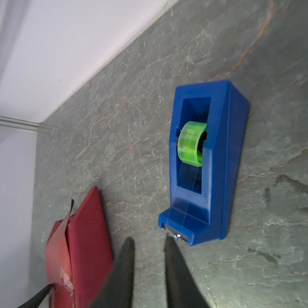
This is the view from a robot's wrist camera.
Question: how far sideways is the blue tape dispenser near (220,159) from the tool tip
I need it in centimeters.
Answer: 6.8 cm right

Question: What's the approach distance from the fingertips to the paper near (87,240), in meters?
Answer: approximately 0.147 m

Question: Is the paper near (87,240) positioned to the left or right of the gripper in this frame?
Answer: left

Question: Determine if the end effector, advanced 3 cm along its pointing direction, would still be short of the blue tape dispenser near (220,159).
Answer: yes

